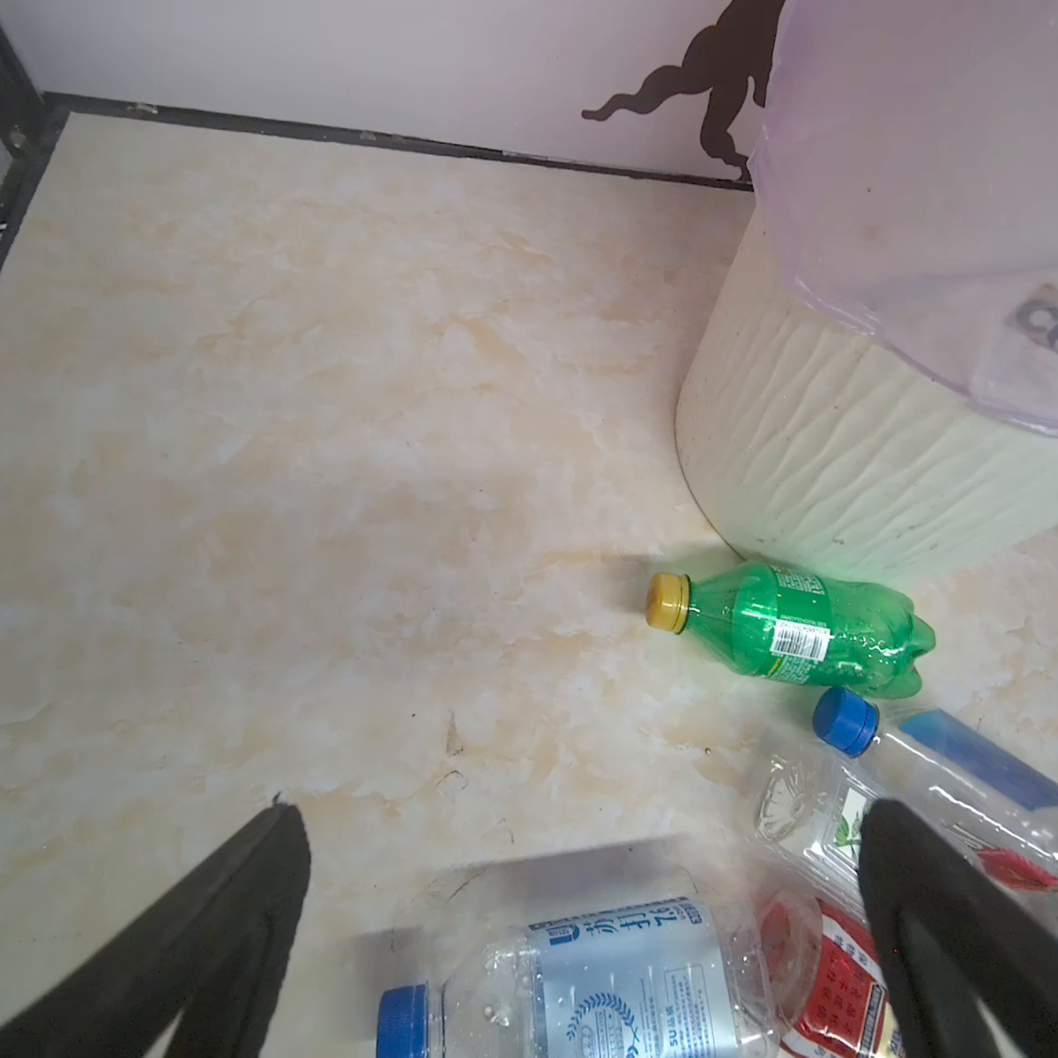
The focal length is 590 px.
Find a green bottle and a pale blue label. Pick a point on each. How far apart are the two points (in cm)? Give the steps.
Green bottle: at (793, 626), depth ≈ 31.1 cm
Pale blue label: at (935, 729), depth ≈ 34.2 cm
Offset in the image plane ≈ 11.2 cm
Depth offset = 34.2 - 31.1 = 3.1 cm
Total distance = sqrt(offset in the image plane^2 + depth offset^2) = sqrt(11.2^2 + 3.1^2) = 11.6 cm
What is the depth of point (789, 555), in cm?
36.2
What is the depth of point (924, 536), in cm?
30.0
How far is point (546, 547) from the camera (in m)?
0.375
